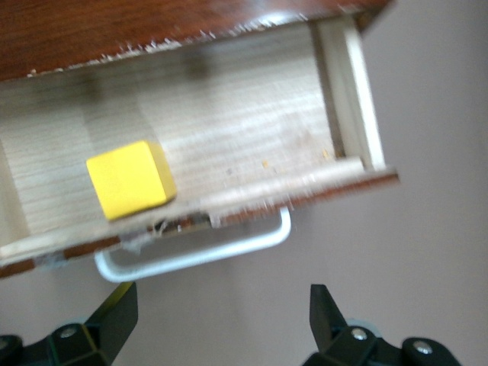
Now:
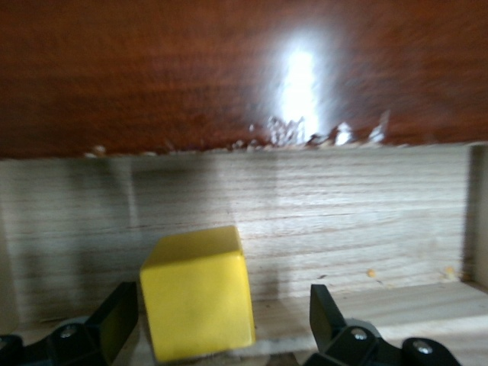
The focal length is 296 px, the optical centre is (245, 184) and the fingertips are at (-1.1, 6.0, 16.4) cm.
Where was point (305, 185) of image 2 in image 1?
[201, 108]
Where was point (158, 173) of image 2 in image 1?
[101, 118]
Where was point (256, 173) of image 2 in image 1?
[166, 106]
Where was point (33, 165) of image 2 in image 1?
[21, 126]
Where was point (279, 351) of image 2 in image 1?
[189, 209]
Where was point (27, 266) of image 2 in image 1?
[29, 194]
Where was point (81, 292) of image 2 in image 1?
[67, 207]
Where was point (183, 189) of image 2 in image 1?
[120, 126]
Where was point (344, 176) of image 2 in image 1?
[227, 96]
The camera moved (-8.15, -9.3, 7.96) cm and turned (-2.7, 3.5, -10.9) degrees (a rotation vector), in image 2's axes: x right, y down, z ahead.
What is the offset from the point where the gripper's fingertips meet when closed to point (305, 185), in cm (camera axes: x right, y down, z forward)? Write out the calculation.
In image 1: (201, 108)
Lens distortion: small
With the camera's turn undone = (201, 108) rotated by (2.7, -3.5, 10.9) degrees = (199, 83)
Disparity in x = 199 - 305 = -106 px
Pixels from centre = 199 - 245 = -46 px
Depth = (focal length · move right - pixels from centre · move ahead) / disparity = (296 · (-8.15) - (-46) · 7.96) / (-106) = (-2412.4 - (-366.16)) / (-106) = -2046.24 / (-106) = 19.3 cm
Right of the camera = (x - centre x) · depth / focal length = (305 - 245) · 19.3 / 296 = 3.9 cm
Down from the camera = (y - centre y) · depth / focal length = (185 - 184) · 19.3 / 296 = 0.1 cm
From the fingertips = (right, down, depth) - fingertips = (3.9, 0.1, 19.3) - (-1.1, 6.0, 16.4) = (5.0, -5.9, 2.9) cm
Between the fingers? no
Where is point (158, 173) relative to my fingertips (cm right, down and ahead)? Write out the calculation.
In image 1: (101, 118)
Lens distortion: small
With the camera's turn undone = (101, 118) rotated by (2.7, -3.5, 10.9) degrees = (93, 72)
Disparity in y = 72 - 173 = -101 px
Pixels from centre = 72 - 184 = -112 px
Depth = (focal length · move down - pixels from centre · move ahead) / disparity = (296 · (-9.3) - (-112) · 7.96) / (-101) = (-2752.8 - (-891.52)) / (-101) = -1861.28 / (-101) = 18.4 cm
Right of the camera = (x - centre x) · depth / focal length = (158 - 245) · 18.4 / 296 = -5.4 cm
Down from the camera = (y - centre y) · depth / focal length = (173 - 184) · 18.4 / 296 = -0.7 cm
From the fingertips = (right, down, depth) - fingertips = (-5.4, -0.7, 18.4) - (-1.1, 6.0, 16.4) = (-4.3, -6.7, 2.0) cm
Between the fingers? no
